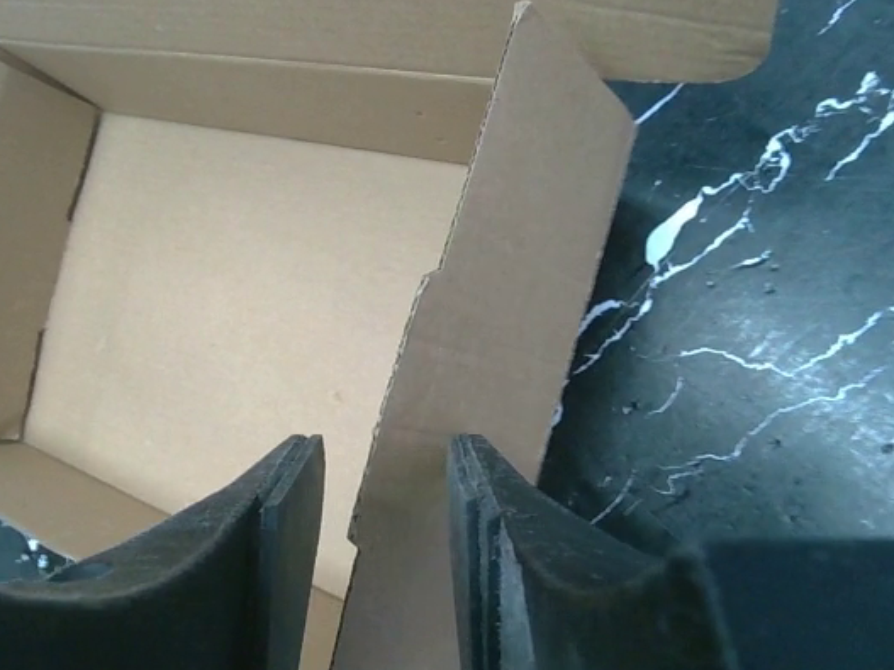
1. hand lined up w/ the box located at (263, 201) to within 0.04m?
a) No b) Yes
a
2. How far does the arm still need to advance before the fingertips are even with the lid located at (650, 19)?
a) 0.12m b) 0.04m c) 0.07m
c
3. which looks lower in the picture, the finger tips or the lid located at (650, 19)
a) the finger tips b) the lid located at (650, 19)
a
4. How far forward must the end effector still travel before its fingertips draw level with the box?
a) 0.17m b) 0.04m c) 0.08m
a
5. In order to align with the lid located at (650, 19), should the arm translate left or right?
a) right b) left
a
